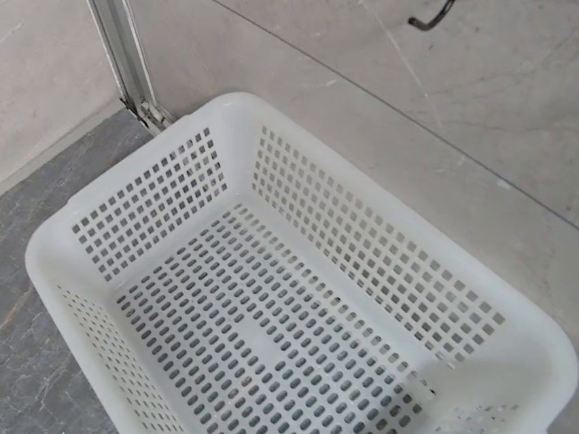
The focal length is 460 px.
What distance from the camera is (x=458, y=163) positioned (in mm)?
322

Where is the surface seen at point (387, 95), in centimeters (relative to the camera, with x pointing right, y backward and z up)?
(6.0, -32.8, 7.4)

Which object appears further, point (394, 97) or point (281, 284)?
point (281, 284)

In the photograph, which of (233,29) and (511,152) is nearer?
(511,152)

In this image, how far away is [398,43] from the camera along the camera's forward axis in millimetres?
297

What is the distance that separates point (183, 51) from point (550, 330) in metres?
0.399

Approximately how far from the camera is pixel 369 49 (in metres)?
0.316

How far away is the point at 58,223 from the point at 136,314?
11.7 cm

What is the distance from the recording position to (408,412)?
40.1cm

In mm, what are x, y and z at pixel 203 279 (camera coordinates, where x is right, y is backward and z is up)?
(-88, -452, -60)

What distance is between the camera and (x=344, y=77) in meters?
0.348

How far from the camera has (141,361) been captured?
0.407m

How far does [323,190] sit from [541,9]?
21.7 centimetres

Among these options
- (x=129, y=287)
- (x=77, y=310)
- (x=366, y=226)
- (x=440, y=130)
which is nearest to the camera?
(x=440, y=130)

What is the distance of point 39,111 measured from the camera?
540mm

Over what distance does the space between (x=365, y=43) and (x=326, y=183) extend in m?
0.128

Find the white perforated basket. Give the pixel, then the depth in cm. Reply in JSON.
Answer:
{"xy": [49, 250], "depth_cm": 36.8}

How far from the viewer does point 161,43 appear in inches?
20.30
